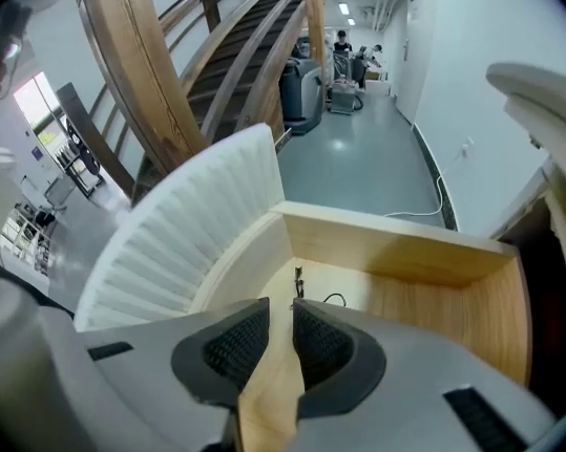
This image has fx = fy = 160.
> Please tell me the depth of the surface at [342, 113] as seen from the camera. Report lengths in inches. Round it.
71
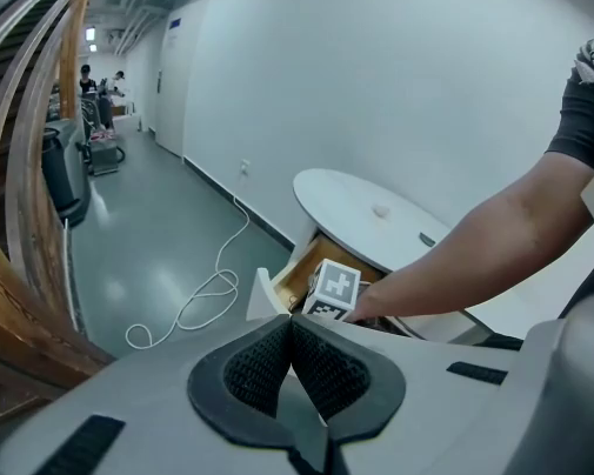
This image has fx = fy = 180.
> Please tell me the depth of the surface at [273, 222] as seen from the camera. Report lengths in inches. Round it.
54
